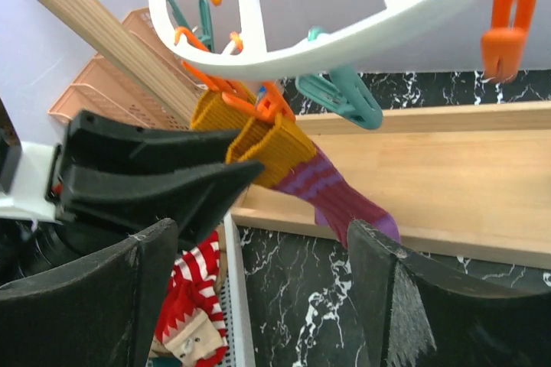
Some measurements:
Q1. What's the spacing between the jaw tips and the sock at (337, 192)? Roughly is fine.
A1. 15 cm.

